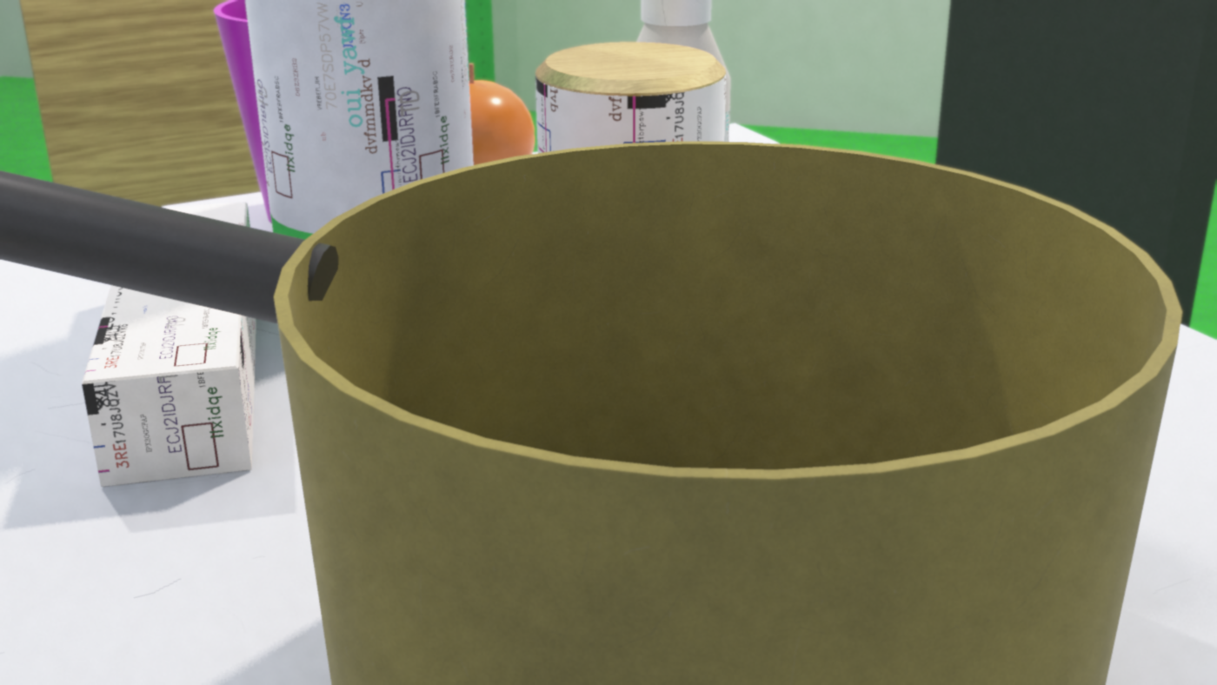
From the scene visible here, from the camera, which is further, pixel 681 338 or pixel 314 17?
pixel 314 17

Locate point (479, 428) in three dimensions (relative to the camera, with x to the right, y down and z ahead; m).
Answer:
(-0.039, 0.026, 0.408)

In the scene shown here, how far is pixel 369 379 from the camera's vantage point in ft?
1.19

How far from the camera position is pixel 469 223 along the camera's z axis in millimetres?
384

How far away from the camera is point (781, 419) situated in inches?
16.96

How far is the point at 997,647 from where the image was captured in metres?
0.25

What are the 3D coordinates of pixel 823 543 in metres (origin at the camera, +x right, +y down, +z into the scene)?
(0.036, 0.034, 0.228)

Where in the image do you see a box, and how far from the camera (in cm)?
[171,383], 43.8 cm

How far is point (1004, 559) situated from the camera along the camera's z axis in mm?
242

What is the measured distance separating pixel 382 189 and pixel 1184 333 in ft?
1.09

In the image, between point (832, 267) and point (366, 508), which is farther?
point (832, 267)

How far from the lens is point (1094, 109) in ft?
6.34

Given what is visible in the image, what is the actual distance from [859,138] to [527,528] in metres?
3.71

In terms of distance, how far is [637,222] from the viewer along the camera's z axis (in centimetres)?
40.9

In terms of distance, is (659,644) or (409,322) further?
(409,322)

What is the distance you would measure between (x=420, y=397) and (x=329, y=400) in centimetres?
12.7

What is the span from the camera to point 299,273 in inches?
12.35

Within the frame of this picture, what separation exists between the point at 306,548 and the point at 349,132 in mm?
189
